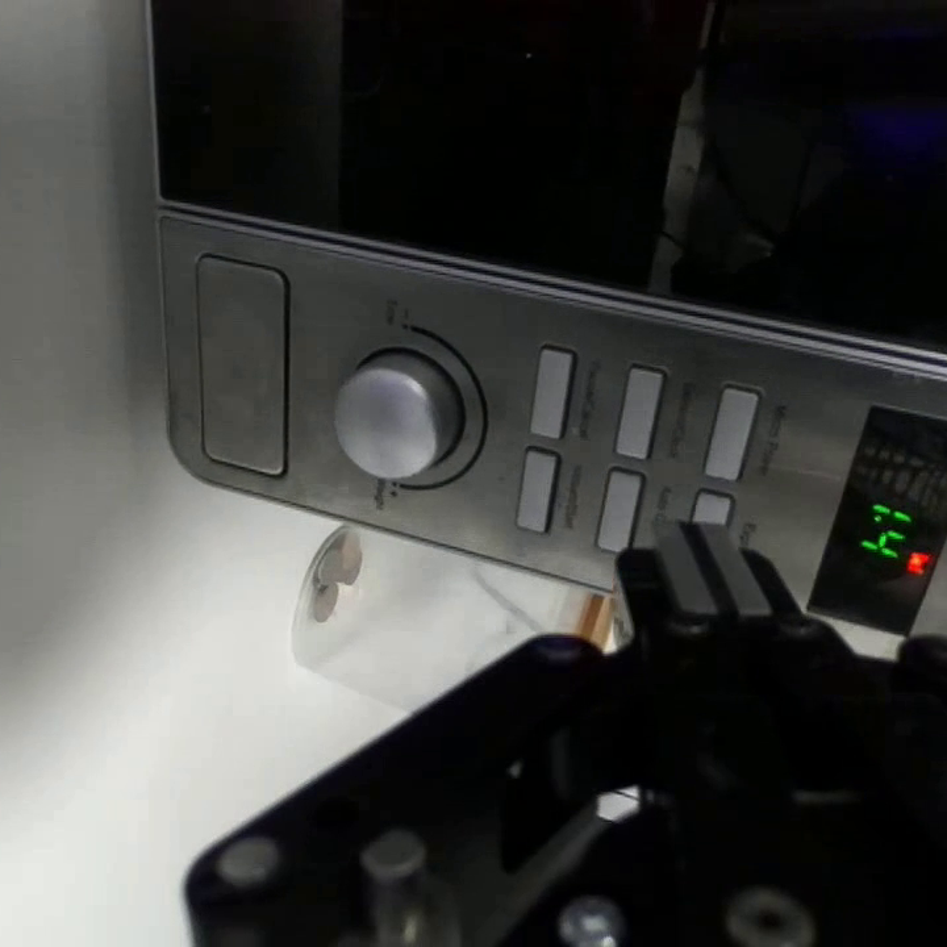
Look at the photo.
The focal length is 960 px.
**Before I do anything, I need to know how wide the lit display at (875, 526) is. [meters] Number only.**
0.024

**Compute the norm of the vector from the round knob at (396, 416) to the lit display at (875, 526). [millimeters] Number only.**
116

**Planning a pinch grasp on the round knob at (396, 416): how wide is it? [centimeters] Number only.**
3.1

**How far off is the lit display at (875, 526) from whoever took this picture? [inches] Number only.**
8.5

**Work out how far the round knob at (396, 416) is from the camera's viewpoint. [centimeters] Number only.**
23.8

